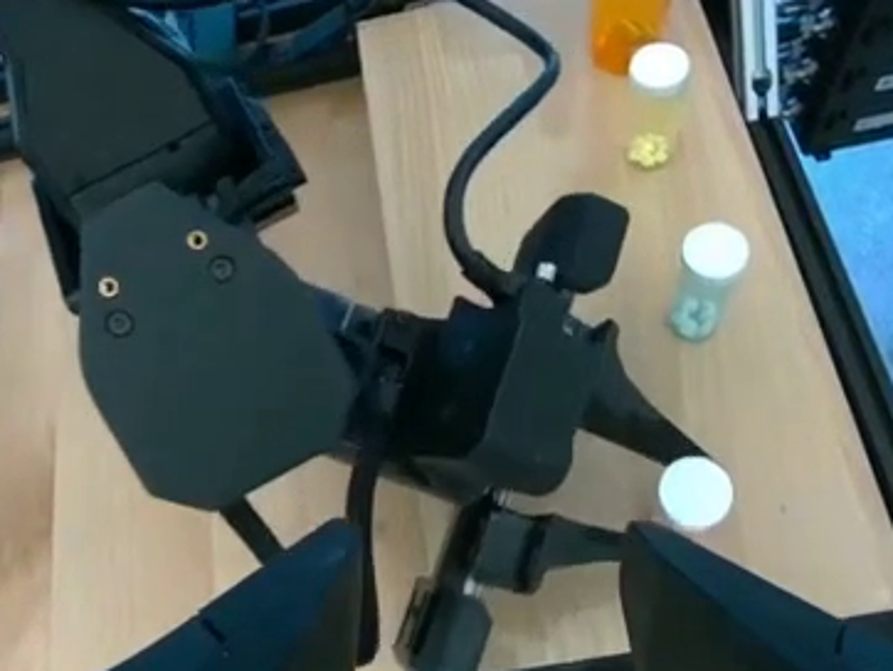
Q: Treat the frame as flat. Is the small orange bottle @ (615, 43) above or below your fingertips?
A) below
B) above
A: B
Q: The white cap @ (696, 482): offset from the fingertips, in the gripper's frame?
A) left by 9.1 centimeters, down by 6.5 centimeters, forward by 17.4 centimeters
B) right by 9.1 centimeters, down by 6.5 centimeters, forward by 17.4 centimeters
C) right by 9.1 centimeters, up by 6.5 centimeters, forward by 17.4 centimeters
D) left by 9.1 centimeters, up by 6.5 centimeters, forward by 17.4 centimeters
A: B
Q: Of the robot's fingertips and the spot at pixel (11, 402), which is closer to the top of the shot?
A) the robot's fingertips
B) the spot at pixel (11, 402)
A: B
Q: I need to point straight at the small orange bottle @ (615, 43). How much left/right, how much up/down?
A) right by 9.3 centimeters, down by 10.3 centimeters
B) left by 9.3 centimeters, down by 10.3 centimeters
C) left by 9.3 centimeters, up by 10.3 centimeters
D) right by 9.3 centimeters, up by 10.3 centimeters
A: D
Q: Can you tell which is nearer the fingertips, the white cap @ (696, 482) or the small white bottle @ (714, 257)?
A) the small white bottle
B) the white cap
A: B
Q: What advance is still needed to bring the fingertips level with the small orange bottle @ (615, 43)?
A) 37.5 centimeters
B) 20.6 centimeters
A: A
